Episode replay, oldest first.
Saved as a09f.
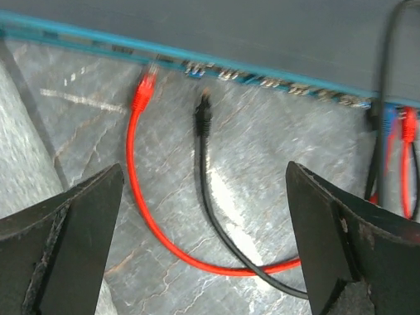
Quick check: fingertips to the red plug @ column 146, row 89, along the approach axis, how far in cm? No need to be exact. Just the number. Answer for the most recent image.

12

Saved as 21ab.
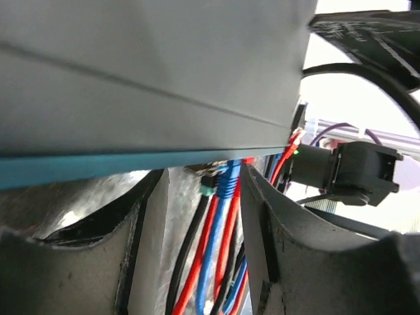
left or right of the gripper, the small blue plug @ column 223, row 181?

right

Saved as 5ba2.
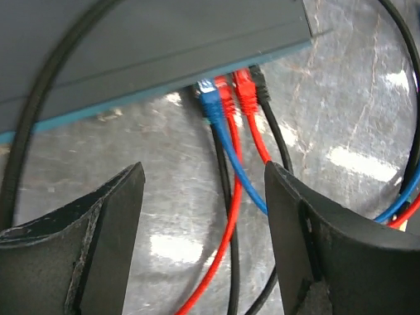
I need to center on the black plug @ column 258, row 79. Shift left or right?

right

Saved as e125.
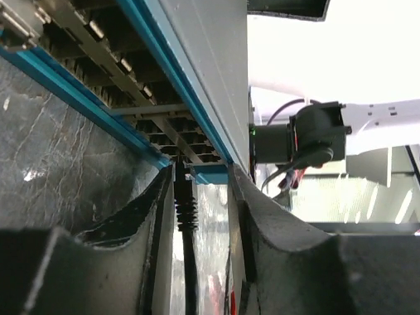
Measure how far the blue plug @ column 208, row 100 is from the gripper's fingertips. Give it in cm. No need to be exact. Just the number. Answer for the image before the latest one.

8

